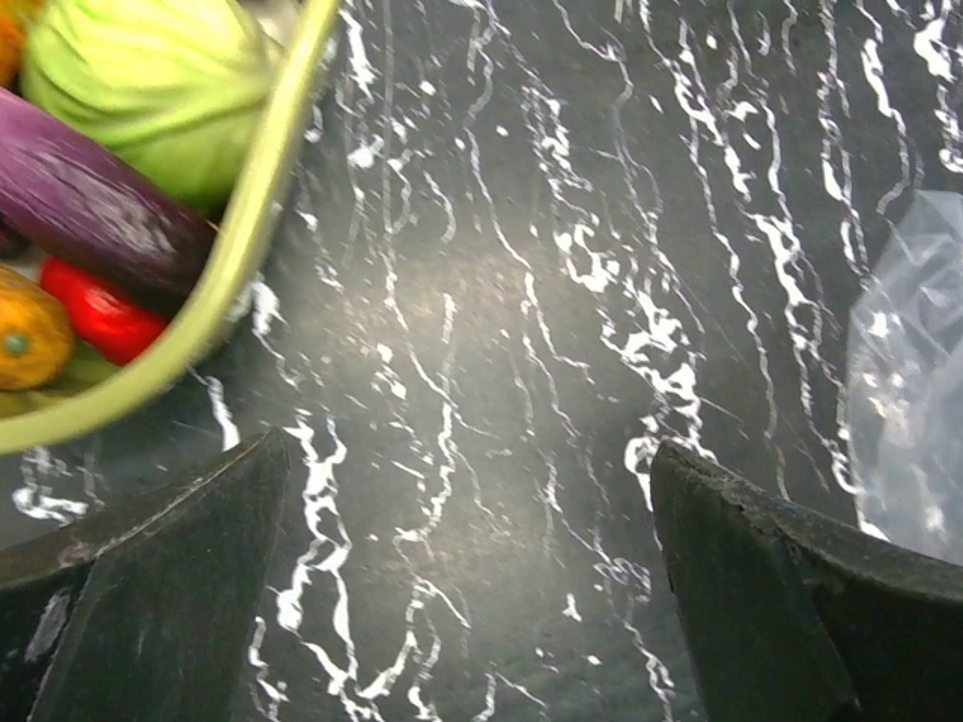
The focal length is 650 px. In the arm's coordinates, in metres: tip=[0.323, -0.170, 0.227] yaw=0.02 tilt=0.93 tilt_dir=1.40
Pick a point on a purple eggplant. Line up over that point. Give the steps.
Purple eggplant: pixel (29, 166)
Going straight down, the gripper lands at: (378, 415)
Gap right in the image ≈ -0.129 m
Gap up in the image ≈ 0.090 m
Image right, in the arm's axes = (cos(yaw), sin(yaw)) = (cos(0.02), sin(0.02)) = (1.000, 0.020)
Image up, in the arm's axes = (-sin(yaw), cos(yaw)) = (-0.020, 1.000)
Move = gap right × image right + gap up × image up = -0.129 × (1.000, 0.020) + 0.090 × (-0.020, 1.000) = (-0.131, 0.087) m
Target = tip + move = (0.323, -0.170) + (-0.131, 0.087) = (0.192, -0.083) m
Length of the move = √((-0.131)² + 0.087²) = 0.157 m
Lined up to begin with (within 0.02 m)? 0.157 ≥ 0.02, so no
